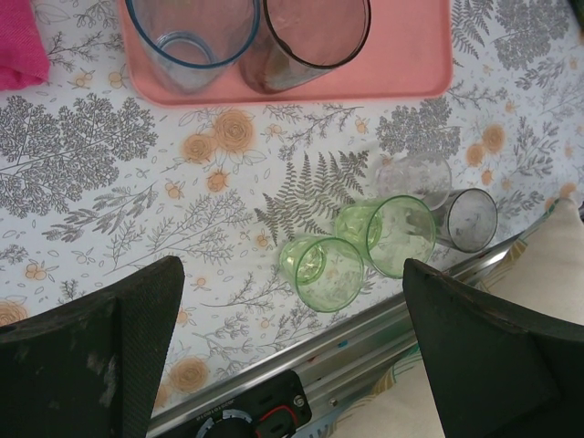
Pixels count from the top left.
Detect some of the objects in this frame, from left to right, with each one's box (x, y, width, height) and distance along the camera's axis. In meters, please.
1. pink plastic tray: [119, 0, 334, 107], 0.436 m
2. clear drinking glass: [126, 0, 134, 93], 0.348 m
3. clear drinking glass: [239, 0, 132, 94], 0.345 m
4. clear drinking glass: [280, 236, 83, 76], 0.404 m
5. clear drinking glass: [335, 195, 101, 83], 0.383 m
6. clear drinking glass: [376, 152, 76, 59], 0.430 m
7. clear drinking glass: [433, 188, 64, 65], 0.398 m

